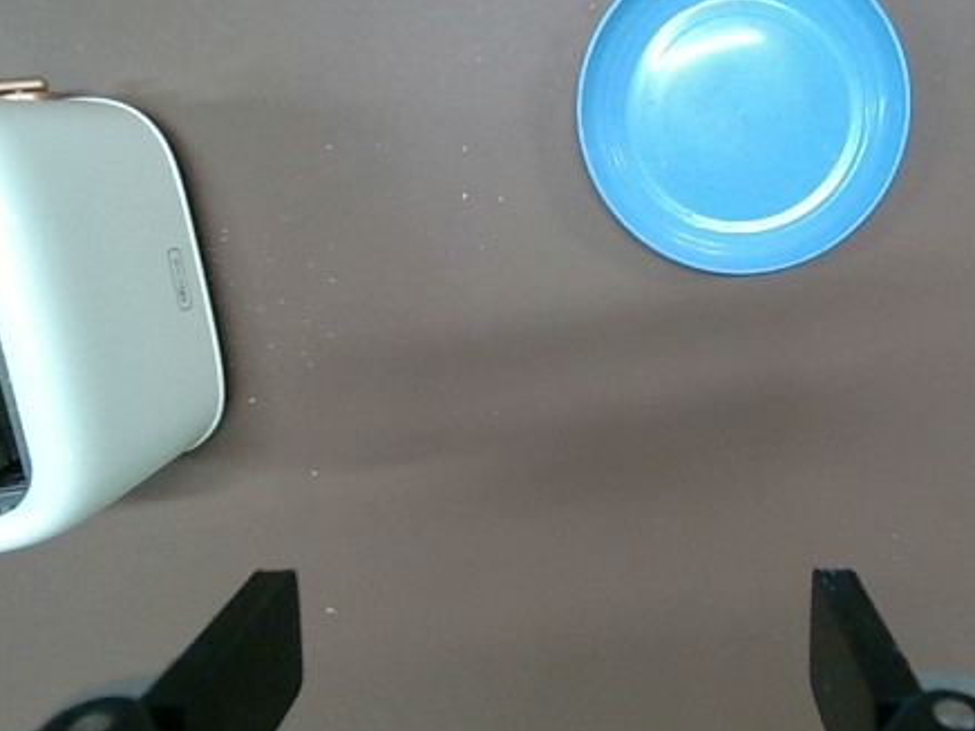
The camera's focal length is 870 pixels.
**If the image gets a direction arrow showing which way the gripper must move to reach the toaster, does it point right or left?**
left

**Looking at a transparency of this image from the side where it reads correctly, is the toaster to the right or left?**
left

